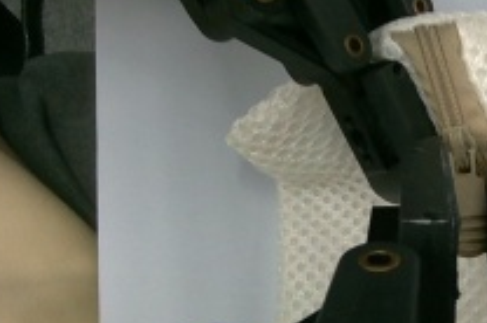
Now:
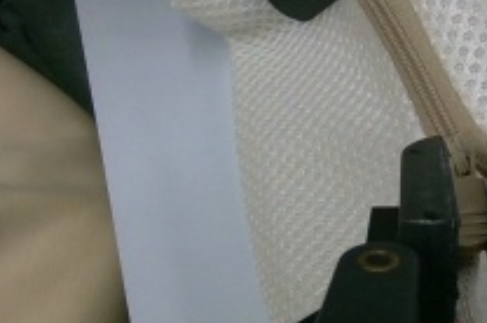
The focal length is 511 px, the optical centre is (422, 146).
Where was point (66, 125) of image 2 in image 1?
[73, 257]
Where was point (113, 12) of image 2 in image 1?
[142, 209]
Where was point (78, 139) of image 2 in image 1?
[83, 276]
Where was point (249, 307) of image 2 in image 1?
out of view
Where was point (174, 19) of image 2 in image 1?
[214, 235]
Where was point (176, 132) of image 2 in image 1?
out of view
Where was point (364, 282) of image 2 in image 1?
on the gripper
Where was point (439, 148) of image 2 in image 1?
on the gripper
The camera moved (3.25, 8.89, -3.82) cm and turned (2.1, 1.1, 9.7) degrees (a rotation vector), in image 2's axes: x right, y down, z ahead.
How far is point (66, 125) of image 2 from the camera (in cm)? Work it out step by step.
Match in image 1: (73, 257)
Lens distortion: small
With the camera's turn undone = (73, 257) rotated by (-2.1, -1.1, -9.7) degrees = (81, 338)
Disparity in y = 338 - 125 = 213 px
Pixels from centre = 338 - 146 = 192 px
Depth = (focal length * move down - pixels from centre * move ahead) / disparity = (511 * 8.89 - 192 * (-3.82)) / 213 = (4542.79 - (-733.44)) / 213 = 5276.23 / 213 = 24.8 cm
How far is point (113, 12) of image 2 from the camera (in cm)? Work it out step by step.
Match in image 1: (142, 209)
Lens distortion: small
With the camera's turn undone = (142, 209) rotated by (-2.1, -1.1, -9.7) degrees = (144, 277)
Disparity in y = 277 - 12 = 265 px
Pixels from centre = 277 - 146 = 131 px
Depth = (focal length * move down - pixels from centre * move ahead) / disparity = (511 * 8.89 - 131 * (-3.82)) / 265 = (4542.79 - (-500.42)) / 265 = 5043.21 / 265 = 19.0 cm
